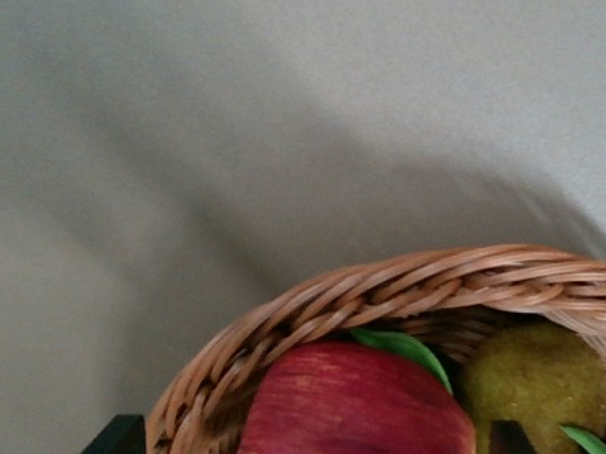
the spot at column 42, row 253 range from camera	24.3 centimeters.
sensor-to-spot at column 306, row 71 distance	21.3 centimeters.
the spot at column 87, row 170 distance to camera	23.2 centimeters.
